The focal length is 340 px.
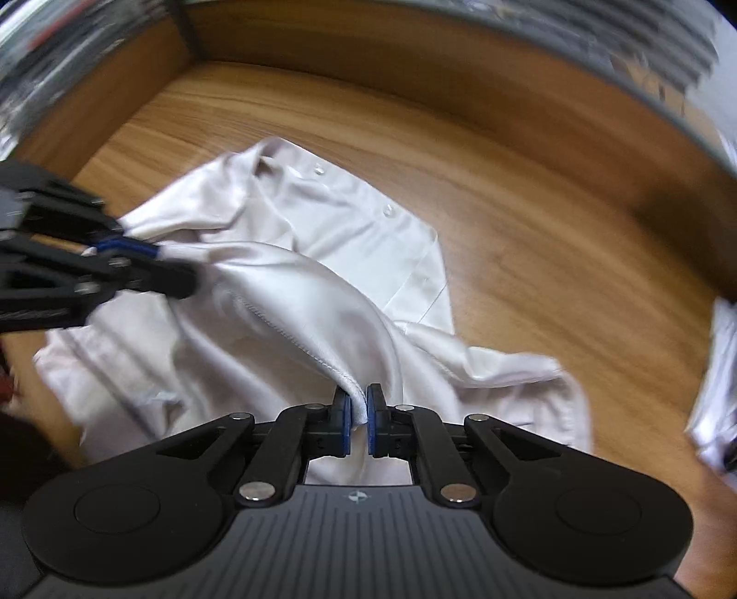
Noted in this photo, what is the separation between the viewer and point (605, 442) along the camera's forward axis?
0.215 meters

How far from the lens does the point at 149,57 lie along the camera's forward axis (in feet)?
1.248

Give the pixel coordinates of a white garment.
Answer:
(718, 369)

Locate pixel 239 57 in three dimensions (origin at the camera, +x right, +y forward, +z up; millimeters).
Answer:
(-193, 442, 434)

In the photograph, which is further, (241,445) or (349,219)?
(349,219)

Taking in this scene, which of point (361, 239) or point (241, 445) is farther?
point (361, 239)

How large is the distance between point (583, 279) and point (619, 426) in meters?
0.137

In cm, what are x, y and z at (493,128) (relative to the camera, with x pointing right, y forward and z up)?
(16.5, 34.1, 21.8)

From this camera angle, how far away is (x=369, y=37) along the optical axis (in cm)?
31.7

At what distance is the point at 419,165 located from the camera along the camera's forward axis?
32.5 centimetres

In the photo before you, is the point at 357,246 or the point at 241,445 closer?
the point at 241,445

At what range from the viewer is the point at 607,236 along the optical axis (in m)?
0.275

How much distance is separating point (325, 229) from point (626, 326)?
0.295m

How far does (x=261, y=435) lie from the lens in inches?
3.24

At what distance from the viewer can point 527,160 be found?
0.316 metres

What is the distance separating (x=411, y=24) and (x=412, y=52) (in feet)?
0.129

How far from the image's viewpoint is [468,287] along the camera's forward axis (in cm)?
27.9

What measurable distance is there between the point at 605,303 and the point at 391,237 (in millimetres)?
209
